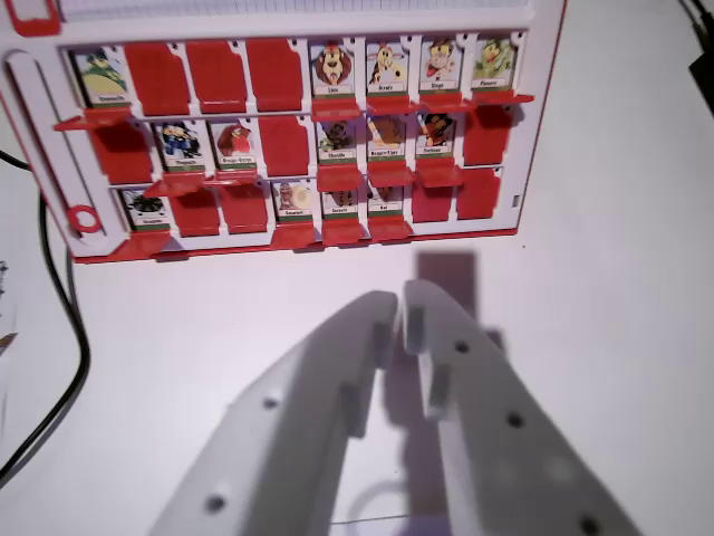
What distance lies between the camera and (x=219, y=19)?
199 mm

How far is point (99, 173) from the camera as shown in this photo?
9.22 inches

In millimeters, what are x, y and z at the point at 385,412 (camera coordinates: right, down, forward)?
(18, 104, 252)

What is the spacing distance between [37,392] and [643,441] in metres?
0.39

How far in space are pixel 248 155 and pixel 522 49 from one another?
17.1 centimetres

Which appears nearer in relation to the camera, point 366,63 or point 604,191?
point 366,63

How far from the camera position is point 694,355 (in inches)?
10.32

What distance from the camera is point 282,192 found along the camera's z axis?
0.837 feet

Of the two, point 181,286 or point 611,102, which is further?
point 611,102

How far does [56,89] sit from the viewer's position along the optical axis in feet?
0.68

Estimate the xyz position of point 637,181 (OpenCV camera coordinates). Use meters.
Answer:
(0.215, -0.056, 0.299)

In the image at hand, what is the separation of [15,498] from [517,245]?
1.200 feet

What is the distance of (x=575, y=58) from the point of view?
330 millimetres

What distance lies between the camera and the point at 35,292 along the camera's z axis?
0.871 feet

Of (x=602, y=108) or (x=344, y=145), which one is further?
(x=602, y=108)

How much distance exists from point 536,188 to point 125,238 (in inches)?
11.61

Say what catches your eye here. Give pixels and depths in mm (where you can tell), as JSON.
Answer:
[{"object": "red game board", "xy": [302, 240], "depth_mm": 261}, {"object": "black cable", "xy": [79, 333]}]

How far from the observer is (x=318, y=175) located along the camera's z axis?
0.805 feet
